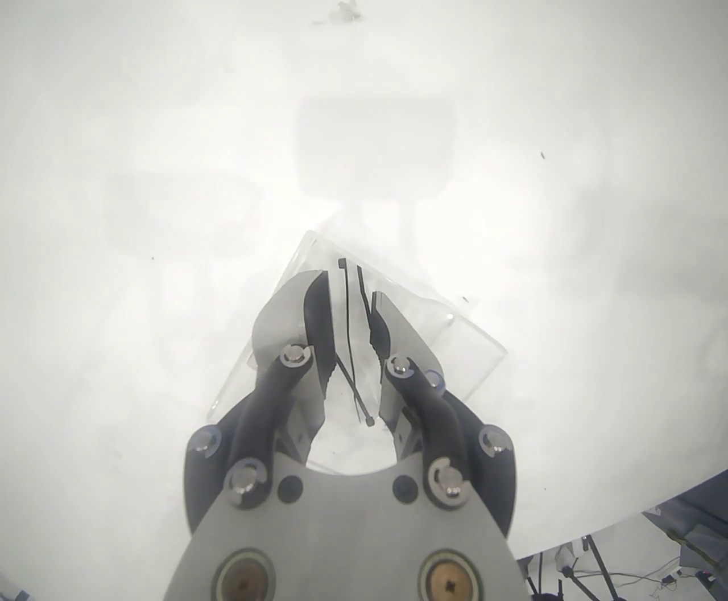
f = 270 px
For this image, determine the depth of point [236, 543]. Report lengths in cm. 5 cm
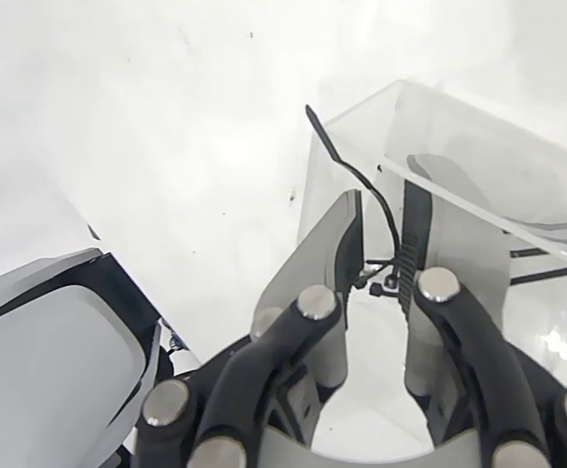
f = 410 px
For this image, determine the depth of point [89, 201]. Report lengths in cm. 29 cm
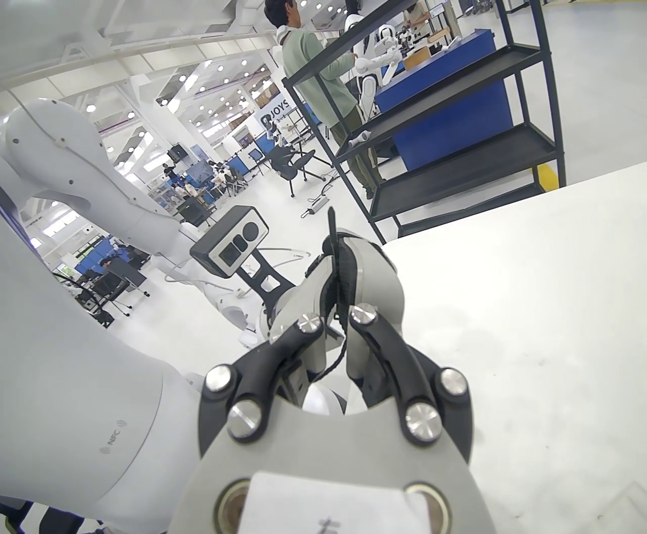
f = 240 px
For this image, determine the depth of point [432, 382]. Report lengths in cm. 7 cm
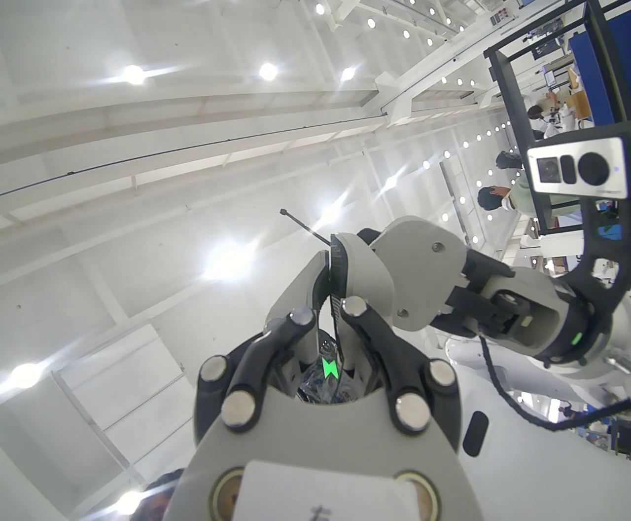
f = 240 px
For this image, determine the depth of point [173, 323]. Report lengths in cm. 514 cm
